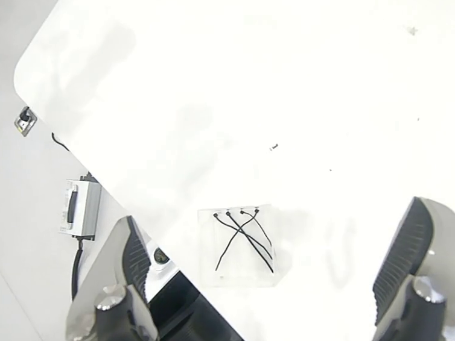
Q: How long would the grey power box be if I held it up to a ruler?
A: ~277 millimetres.
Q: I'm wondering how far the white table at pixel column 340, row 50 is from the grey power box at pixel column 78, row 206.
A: ~1277 millimetres.
